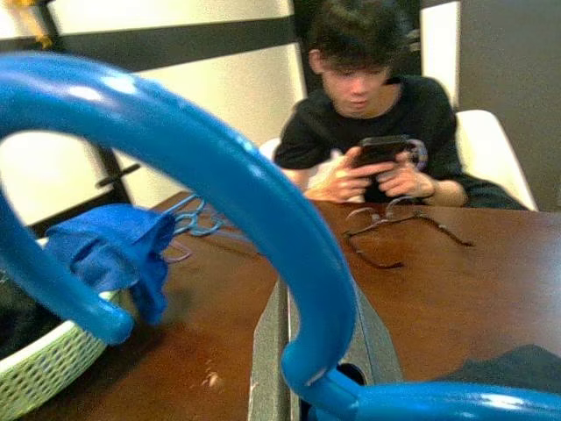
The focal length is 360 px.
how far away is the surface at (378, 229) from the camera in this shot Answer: 52.2 centimeters.
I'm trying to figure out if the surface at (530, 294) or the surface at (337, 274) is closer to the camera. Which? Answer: The surface at (337, 274).
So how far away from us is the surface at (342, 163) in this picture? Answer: 61.1 centimeters.
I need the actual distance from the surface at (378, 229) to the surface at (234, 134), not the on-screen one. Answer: 49.7 centimeters.
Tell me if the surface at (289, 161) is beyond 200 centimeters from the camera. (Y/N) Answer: N.
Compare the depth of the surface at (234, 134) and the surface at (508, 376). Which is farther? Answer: The surface at (508, 376).
